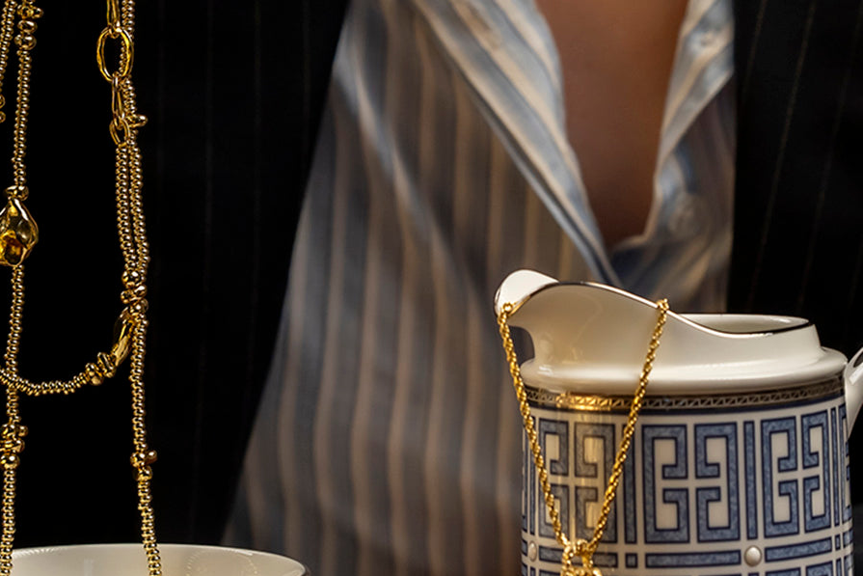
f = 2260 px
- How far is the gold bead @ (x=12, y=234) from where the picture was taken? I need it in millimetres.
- Roughly 512 mm from the viewpoint.
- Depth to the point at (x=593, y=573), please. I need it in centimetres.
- It's roughly 44.7 cm from the lens.
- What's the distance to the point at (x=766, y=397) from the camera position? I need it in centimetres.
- Around 44.9 cm.
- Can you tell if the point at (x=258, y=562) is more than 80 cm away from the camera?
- No.
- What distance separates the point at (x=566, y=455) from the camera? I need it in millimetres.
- Around 457 mm.
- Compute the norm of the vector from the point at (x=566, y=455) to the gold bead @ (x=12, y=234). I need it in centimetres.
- Around 14.2 cm, point to point.
